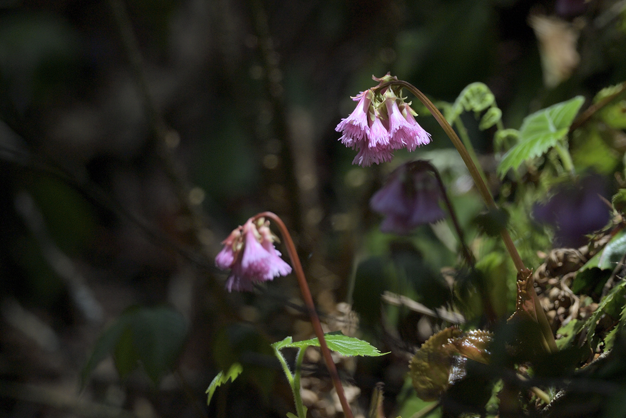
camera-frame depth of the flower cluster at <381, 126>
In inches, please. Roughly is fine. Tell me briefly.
Close to 9 inches.

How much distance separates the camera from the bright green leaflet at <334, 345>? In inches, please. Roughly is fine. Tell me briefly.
Roughly 9 inches from the viewpoint.

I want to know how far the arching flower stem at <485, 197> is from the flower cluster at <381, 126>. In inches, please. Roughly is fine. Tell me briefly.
About 2 inches apart.

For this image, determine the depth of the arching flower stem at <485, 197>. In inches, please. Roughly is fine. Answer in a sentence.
Its depth is about 9 inches.

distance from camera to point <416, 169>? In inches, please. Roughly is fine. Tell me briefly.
Roughly 11 inches from the viewpoint.

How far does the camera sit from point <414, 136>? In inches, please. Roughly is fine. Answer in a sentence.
Its depth is about 9 inches.

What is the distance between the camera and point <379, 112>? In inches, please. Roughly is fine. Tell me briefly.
Around 9 inches.

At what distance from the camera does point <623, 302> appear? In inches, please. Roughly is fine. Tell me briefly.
Roughly 9 inches from the viewpoint.

